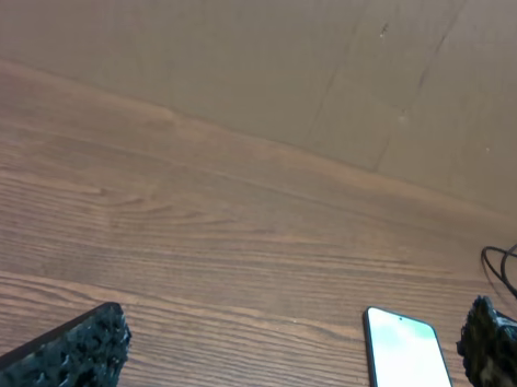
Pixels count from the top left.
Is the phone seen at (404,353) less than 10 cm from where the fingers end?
no

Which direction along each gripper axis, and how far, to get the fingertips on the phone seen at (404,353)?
9.3 cm to the right, 19.4 cm down, 15.3 cm forward

